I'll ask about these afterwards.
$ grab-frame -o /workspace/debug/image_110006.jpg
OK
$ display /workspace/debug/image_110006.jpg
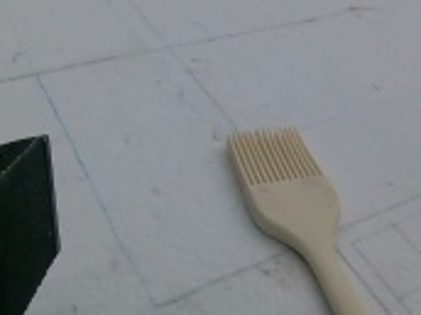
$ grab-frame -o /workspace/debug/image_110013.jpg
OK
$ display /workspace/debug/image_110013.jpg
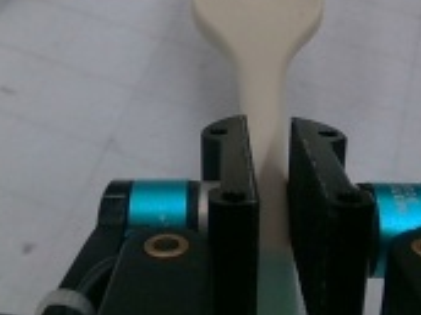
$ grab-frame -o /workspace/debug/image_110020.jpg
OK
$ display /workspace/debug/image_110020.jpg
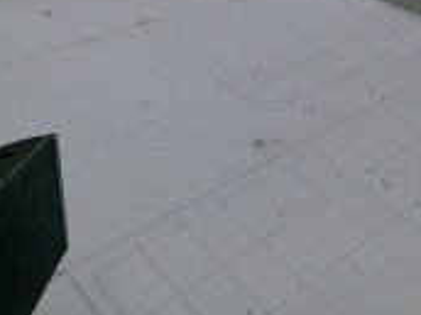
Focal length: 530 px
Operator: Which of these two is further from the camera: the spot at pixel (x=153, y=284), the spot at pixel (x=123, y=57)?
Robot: spot at pixel (x=123, y=57)
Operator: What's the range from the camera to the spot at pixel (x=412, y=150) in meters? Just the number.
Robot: 0.258
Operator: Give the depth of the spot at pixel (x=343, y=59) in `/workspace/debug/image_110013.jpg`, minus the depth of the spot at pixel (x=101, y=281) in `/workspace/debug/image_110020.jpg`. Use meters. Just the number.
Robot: -0.026
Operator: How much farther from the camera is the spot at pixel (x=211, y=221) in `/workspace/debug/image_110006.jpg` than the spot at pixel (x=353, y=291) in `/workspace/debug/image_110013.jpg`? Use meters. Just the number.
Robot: 0.107
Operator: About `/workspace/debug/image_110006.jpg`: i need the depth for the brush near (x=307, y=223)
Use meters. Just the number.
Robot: 0.179
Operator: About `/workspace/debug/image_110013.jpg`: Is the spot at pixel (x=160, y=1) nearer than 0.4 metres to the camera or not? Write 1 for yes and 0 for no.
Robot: 1
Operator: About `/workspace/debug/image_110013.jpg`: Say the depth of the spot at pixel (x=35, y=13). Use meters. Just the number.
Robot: 0.154
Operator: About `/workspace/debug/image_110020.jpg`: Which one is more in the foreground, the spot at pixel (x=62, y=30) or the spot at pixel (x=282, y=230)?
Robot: spot at pixel (x=282, y=230)
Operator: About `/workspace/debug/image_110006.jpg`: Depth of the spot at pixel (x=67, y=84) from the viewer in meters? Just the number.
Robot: 0.231
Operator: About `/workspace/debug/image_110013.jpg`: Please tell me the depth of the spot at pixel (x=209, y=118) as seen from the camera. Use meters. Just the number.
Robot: 0.141
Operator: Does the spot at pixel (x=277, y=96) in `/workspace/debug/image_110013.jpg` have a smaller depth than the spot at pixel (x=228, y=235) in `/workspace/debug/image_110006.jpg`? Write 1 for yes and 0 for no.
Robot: 1
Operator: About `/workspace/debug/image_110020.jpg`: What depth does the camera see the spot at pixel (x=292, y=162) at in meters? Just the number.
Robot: 0.239
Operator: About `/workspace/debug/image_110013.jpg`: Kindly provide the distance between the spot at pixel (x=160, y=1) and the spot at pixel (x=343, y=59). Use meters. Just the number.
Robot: 0.058
